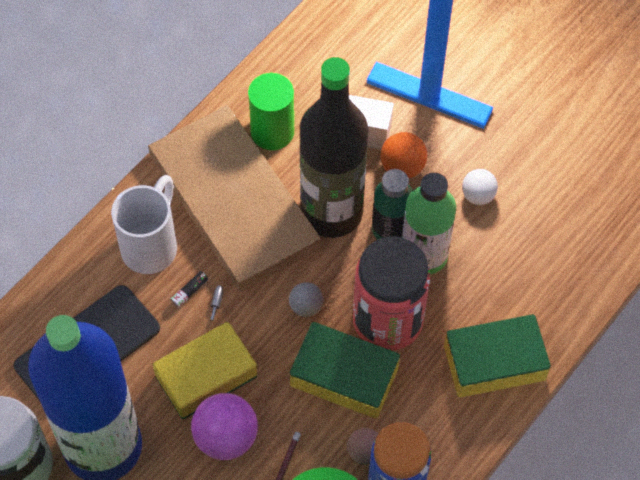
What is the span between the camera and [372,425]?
1.69m

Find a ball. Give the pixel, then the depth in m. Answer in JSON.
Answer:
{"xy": [224, 426], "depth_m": 1.618}

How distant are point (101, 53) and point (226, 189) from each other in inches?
40.10

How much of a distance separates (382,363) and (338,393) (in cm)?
6.0

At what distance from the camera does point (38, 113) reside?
2.68m

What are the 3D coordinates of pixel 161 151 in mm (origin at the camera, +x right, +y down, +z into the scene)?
(-192, -107, 1830)

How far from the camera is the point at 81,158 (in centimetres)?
264.0

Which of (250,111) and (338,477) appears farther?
(250,111)

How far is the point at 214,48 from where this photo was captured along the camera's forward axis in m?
2.75

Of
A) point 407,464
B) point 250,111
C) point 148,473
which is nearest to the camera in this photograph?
point 407,464

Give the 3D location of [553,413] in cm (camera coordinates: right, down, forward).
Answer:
(37.5, 27.8, 242.3)

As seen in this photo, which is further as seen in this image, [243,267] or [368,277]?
[243,267]

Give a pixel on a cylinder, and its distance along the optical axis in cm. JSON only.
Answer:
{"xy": [271, 111], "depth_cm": 178.3}

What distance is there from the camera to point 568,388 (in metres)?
2.44

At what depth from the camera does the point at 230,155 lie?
71.98 inches

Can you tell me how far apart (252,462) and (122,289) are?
26.0 cm

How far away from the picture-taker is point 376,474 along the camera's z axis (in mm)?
1571

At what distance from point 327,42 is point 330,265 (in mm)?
321

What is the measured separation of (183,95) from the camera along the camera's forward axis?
270.2 cm
